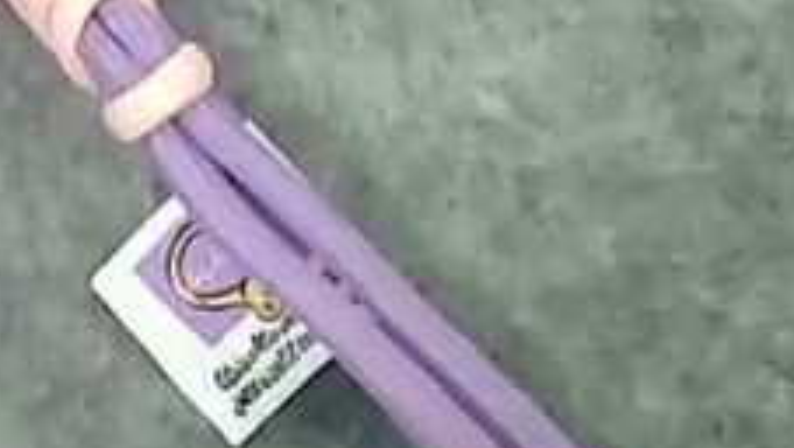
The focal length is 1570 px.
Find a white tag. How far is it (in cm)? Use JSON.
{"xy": [229, 337], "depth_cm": 19.8}
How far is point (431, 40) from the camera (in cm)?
20.9
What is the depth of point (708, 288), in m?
0.200
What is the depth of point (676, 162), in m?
0.204
